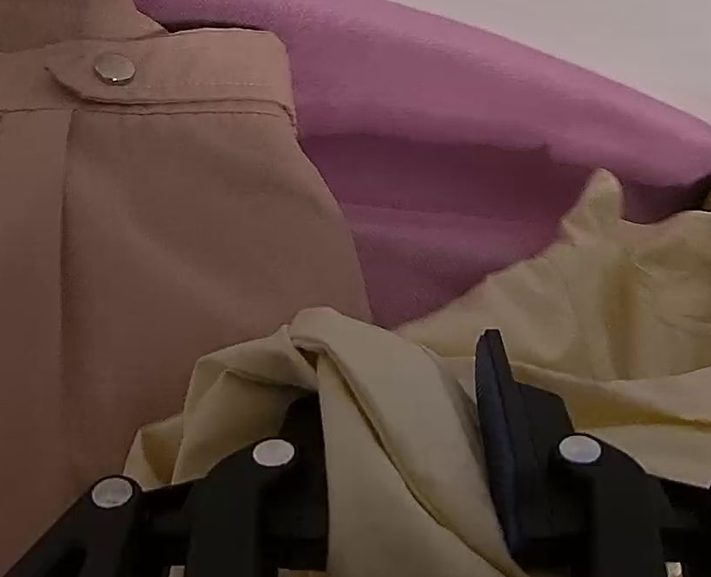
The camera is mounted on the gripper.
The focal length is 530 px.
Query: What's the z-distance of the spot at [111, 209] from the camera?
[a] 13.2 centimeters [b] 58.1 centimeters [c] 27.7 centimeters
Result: [a]
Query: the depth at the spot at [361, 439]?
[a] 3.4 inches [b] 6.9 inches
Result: [a]
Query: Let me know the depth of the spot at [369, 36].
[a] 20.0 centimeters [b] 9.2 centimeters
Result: [a]
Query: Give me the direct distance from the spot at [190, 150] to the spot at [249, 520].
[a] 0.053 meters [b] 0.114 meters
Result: [b]
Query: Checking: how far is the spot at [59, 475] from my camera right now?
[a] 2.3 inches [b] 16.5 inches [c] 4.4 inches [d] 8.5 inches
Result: [c]
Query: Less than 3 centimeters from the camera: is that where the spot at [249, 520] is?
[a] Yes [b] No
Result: [b]
